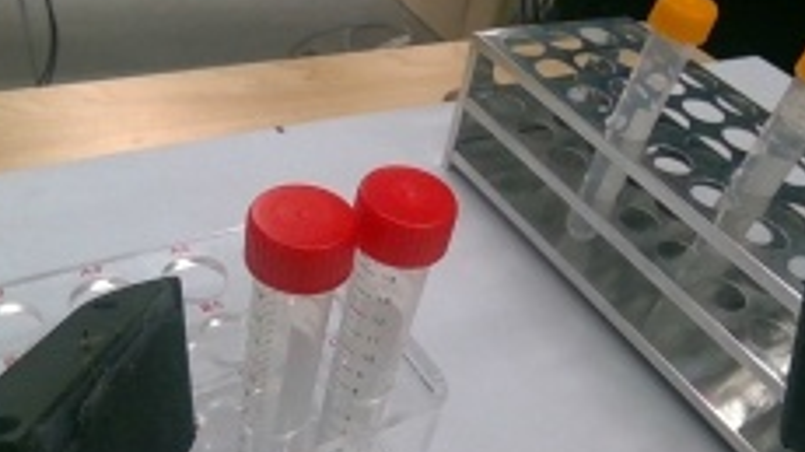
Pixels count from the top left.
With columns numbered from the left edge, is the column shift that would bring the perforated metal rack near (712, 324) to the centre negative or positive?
Negative.
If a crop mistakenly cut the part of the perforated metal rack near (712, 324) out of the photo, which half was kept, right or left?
Left.
